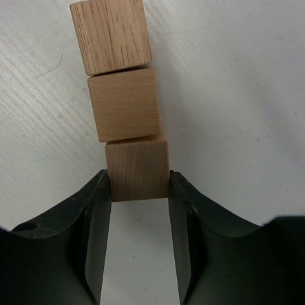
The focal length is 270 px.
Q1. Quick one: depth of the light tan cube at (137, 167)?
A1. 130 millimetres

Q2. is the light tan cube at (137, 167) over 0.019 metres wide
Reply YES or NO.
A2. YES

